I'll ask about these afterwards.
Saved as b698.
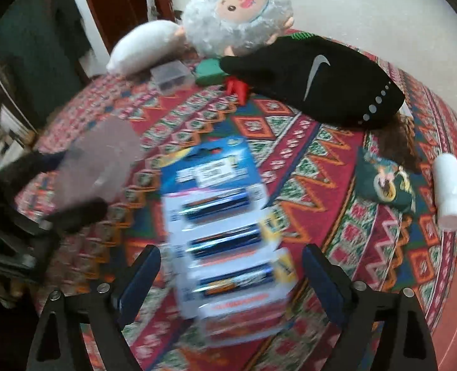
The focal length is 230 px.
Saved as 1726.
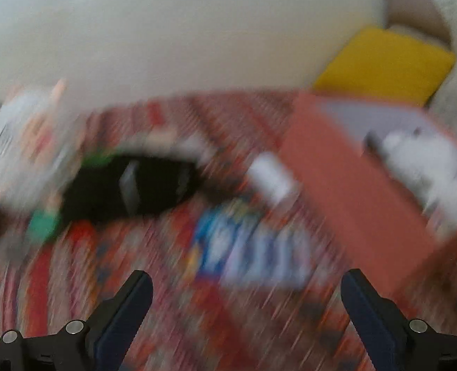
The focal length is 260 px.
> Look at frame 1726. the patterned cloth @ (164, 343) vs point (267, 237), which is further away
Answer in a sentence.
I think point (267, 237).
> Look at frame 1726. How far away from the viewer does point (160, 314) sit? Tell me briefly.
Roughly 9.6 inches.
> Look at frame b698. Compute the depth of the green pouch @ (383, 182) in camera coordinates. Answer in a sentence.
It's 7.3 inches away.
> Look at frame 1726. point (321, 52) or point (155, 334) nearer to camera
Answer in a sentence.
Point (155, 334) is closest.
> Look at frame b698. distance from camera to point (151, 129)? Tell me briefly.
Approximately 10.9 inches.
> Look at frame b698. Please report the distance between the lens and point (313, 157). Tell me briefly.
Around 8.5 inches.
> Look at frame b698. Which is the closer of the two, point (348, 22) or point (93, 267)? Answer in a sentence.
I'd say point (93, 267).
